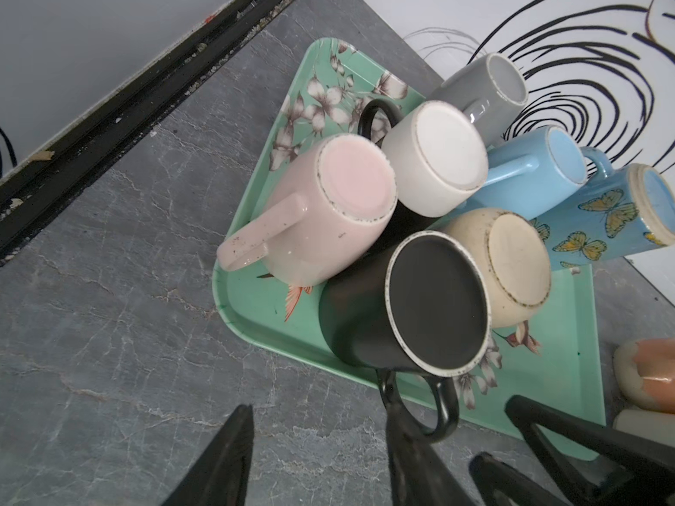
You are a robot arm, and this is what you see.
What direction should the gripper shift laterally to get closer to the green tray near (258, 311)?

left

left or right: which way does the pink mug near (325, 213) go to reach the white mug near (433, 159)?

right

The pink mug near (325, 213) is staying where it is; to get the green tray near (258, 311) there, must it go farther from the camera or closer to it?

closer

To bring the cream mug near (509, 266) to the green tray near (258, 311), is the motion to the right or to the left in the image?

left

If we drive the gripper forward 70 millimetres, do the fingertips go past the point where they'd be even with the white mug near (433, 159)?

No

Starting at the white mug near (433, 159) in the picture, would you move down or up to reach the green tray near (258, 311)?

down

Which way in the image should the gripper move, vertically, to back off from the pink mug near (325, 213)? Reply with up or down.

down

